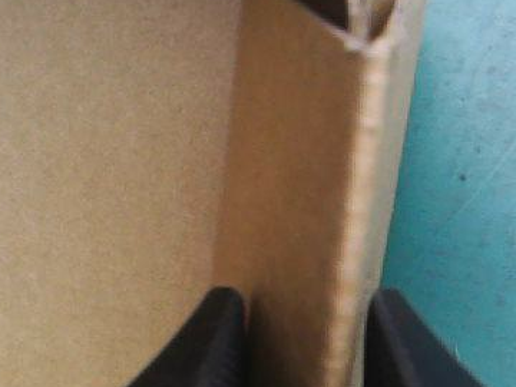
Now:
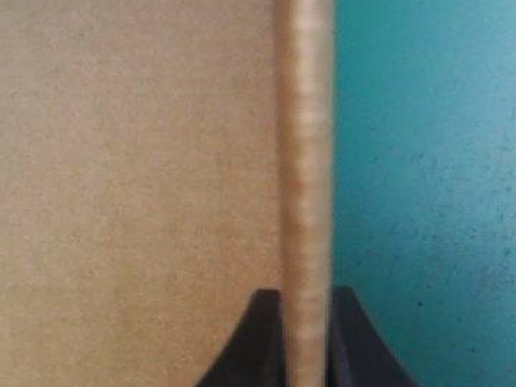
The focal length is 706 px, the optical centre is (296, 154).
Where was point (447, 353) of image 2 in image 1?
[505, 254]
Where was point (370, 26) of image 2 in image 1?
out of view
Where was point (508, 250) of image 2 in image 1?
out of view
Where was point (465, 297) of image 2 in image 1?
out of view
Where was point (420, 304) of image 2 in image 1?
[464, 179]
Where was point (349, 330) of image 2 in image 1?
on the gripper
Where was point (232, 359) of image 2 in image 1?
on the gripper
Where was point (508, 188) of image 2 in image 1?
out of view
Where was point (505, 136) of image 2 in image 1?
out of view
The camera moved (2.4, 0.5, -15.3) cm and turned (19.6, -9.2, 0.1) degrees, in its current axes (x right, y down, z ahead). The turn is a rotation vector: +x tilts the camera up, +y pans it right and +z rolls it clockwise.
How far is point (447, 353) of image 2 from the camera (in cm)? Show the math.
In image 1: (505, 254)
Lens distortion: small
Without the rotation = (505, 254) rotated by (-19.6, 9.2, -0.1) degrees = (673, 542)
Shift in x = 673 − 447 = 226 px
Pixels from centre = 673 − 296 = 377 px
Depth = (focal length × move right − pixels from centre × move ahead) ÷ shift = (706 × 2.4 − 377 × (-15.3)) ÷ 226 = (1694.4 − (-5768.1)) ÷ 226 = 7462.5 ÷ 226 = 33.0 cm
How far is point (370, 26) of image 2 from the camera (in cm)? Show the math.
In image 1: out of view, so can't triangulate
Estimated depth ≈ 40.4 cm
